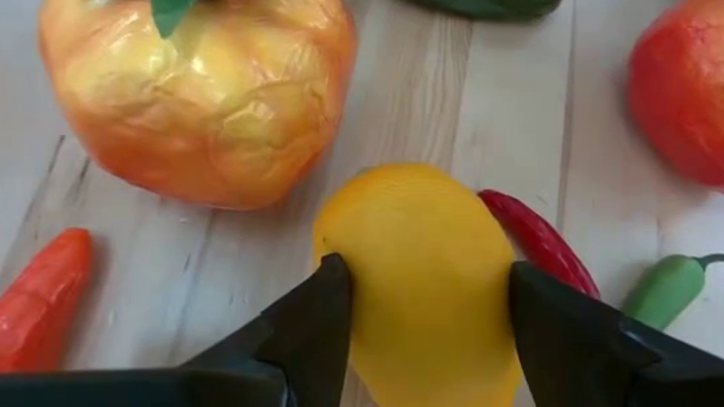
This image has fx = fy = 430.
Which lies at a shorter distance from the camera: the red chilli at (541, 238) or the yellow lemon at (420, 232)?
The yellow lemon
What depth does the camera see the orange pepper at (199, 84) at? No need to be exact. Say it as you would aloud.
Four inches
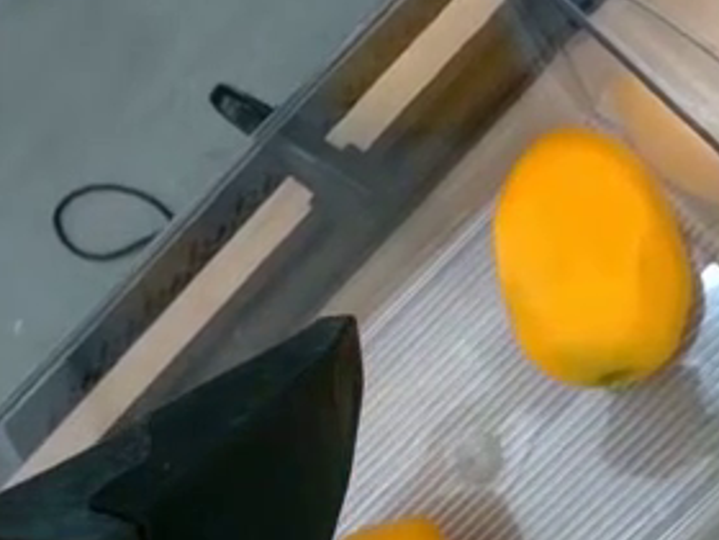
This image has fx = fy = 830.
What depth does the camera see point (278, 57) at? No need to be exact. Say it as you would aloud.
Fifty-four inches
